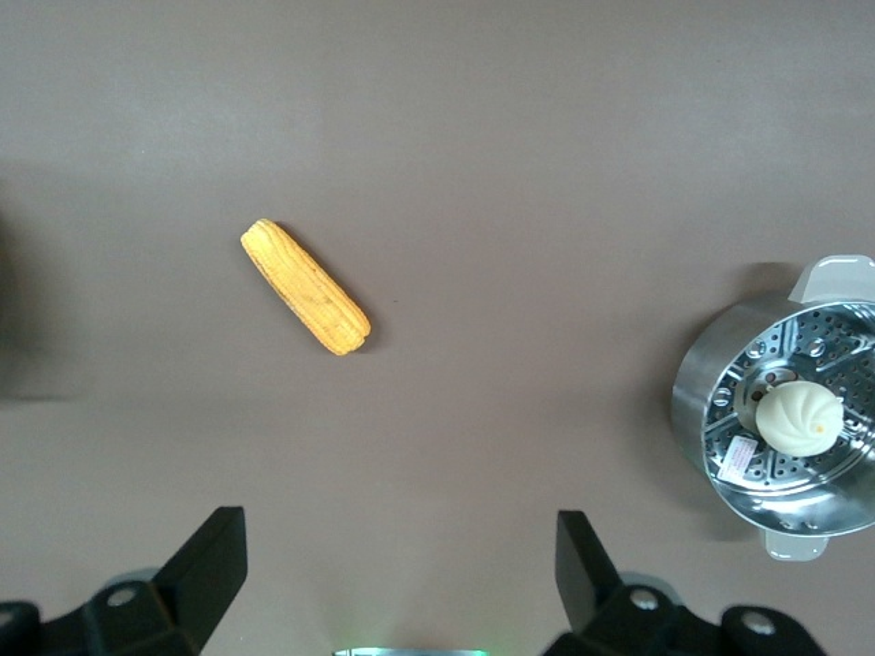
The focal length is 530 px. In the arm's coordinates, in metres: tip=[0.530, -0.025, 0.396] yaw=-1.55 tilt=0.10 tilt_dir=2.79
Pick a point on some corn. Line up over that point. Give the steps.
Corn: at (308, 290)
Going straight down, the gripper lands at: (440, 307)
Offset right in the image ≈ -0.125 m
Offset up in the image ≈ 0.025 m
Image right, in the arm's axes = (cos(yaw), sin(yaw)) = (cos(-1.55), sin(-1.55)) = (0.021, -1.000)
Image up, in the arm's axes = (-sin(yaw), cos(yaw)) = (1.000, 0.021)
Move = offset right * image right + offset up * image up = -0.125 * (0.021, -1.000) + 0.025 * (1.000, 0.021) = (0.022, 0.126) m
Goal = tip + move = (0.530, -0.025) + (0.022, 0.126) = (0.552, 0.101) m
Distance to move = sqrt(0.022^2 + 0.126^2) = 0.128 m
Already lined up (within 0.02 m)? 0.128 >= 0.02, so no
